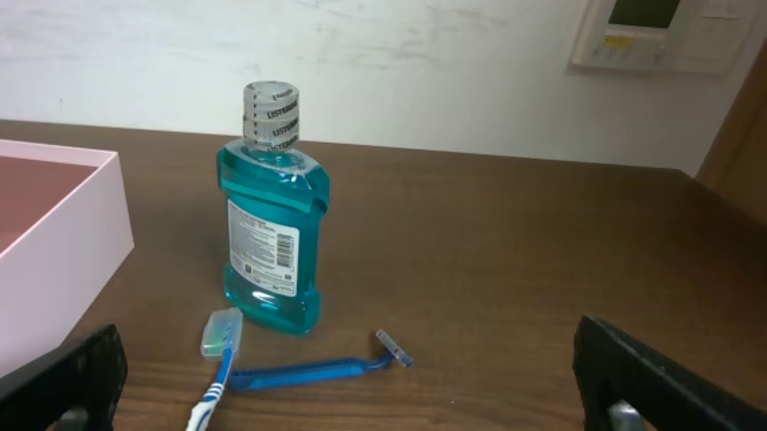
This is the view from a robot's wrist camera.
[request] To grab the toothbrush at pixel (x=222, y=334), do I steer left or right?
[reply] My answer: left.
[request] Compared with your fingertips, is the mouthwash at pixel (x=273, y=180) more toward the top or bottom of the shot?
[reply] The mouthwash at pixel (x=273, y=180) is closer to the top edge than the fingertips.
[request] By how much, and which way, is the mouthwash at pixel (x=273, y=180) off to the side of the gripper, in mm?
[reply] Approximately 36 mm left.
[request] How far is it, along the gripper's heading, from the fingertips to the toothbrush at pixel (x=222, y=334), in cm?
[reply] Looks like 15.8 cm.
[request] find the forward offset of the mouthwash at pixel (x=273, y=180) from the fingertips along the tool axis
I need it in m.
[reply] 0.161 m forward.
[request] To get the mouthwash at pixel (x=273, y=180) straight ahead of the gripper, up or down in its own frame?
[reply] For pointing at the mouthwash at pixel (x=273, y=180), the required vertical shift in the gripper's frame is down.
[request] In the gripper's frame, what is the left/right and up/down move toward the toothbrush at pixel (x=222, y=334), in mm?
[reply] Move the gripper 78 mm left and 146 mm down.
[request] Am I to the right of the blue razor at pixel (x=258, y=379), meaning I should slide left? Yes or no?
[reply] yes
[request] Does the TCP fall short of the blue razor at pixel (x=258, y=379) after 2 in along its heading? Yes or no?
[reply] yes
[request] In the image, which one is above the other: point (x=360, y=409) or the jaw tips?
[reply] In the image, the jaw tips are above point (x=360, y=409).
